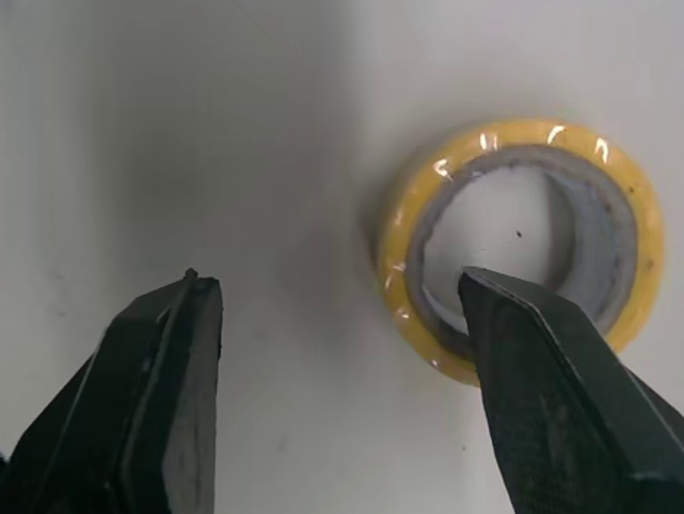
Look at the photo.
Query: Quick one: depth of the spot at (70,140)? Tell me briefly.
Result: The spot at (70,140) sits about 4.3 inches away.
Query: How far is the spot at (383,230) from where the picture was taken? Tell me briefly.
Result: Roughly 4.0 inches.
Query: Does the spot at (288,93) lie beyond 1.9 inches of the camera?
Result: yes
Query: which of the spot at (579,303) and the spot at (162,427) does the camera see from farther away
Tell me briefly.
Result: The spot at (579,303) is more distant.
Query: Length of the straight line joining the spot at (288,93) and the spot at (58,310)? Tell me briefly.
Result: I get 2.6 inches.
Query: Camera-to-spot at (58,310) range? Tell me briefly.
Result: Roughly 4.6 inches from the viewpoint.
Query: From this vantage point, how far off is the spot at (205,283)? Tell me briefly.
Result: Maybe 3.7 inches.
